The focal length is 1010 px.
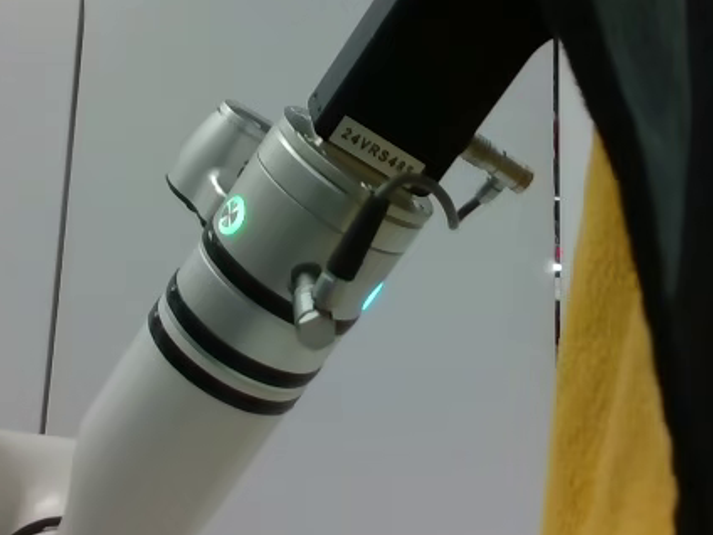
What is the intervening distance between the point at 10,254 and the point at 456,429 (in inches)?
14.55

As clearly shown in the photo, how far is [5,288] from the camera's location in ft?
2.49

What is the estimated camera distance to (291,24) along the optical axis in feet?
2.73

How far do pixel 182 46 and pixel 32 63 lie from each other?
11.6 cm

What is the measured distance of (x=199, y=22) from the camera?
2.696ft

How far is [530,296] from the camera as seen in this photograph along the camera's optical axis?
0.85 meters

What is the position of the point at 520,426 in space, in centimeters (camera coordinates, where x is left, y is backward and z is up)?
(-13.3, -83.1, -12.9)

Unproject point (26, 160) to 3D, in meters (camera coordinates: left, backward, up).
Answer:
(0.253, -0.779, 0.082)

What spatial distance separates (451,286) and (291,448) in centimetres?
18.4

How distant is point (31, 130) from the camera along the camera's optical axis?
0.78 meters

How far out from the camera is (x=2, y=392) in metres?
0.74

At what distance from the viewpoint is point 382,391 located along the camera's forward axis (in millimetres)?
810

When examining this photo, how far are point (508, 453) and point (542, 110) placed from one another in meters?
0.28

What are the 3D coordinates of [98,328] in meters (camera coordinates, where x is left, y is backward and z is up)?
(0.194, -0.770, -0.046)

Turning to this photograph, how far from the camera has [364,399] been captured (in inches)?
31.71

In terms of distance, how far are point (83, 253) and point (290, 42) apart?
238 millimetres

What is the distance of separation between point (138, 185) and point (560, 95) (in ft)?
1.14

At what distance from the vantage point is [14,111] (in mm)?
783
